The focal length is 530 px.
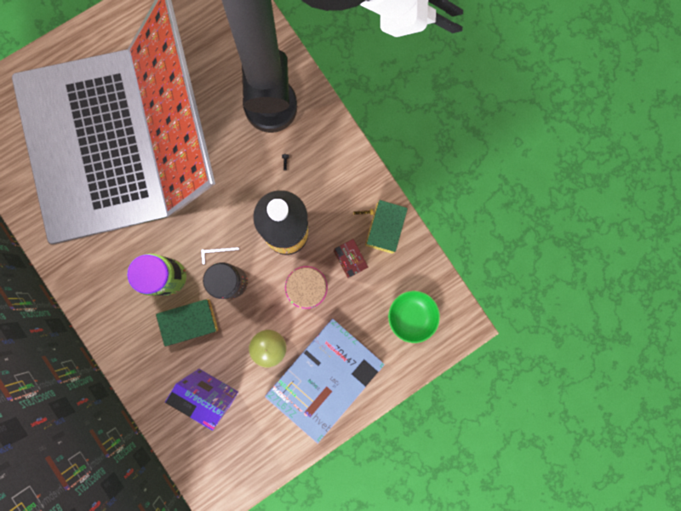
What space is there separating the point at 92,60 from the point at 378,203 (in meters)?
0.651

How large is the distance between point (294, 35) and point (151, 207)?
18.45 inches

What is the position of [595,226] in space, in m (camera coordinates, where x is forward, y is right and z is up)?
(1.890, 0.911, 0.105)

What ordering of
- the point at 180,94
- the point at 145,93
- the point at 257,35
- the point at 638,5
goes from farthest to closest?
the point at 638,5 → the point at 145,93 → the point at 180,94 → the point at 257,35

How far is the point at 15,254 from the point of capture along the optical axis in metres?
1.236

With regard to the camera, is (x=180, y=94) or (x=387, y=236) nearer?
(x=180, y=94)

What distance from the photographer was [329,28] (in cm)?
188.8

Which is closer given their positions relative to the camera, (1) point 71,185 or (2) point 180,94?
(2) point 180,94

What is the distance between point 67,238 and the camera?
1.048m

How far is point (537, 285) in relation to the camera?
1861 millimetres

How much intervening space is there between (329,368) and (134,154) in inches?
22.84

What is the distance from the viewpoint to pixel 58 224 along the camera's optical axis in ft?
3.442

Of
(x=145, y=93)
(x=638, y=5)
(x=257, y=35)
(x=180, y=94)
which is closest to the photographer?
(x=257, y=35)

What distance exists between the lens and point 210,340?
41.76 inches

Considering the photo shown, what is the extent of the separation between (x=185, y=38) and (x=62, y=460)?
0.845 m

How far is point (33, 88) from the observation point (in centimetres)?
106.6

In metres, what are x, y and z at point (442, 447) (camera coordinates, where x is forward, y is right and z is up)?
(1.800, 0.346, -0.654)

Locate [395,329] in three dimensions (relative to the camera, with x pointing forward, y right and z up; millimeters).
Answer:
(1066, 111, -148)

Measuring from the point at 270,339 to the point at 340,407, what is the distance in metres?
0.198

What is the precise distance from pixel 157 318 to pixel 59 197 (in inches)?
12.42

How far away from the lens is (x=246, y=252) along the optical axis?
1078mm

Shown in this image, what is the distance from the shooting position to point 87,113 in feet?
3.503
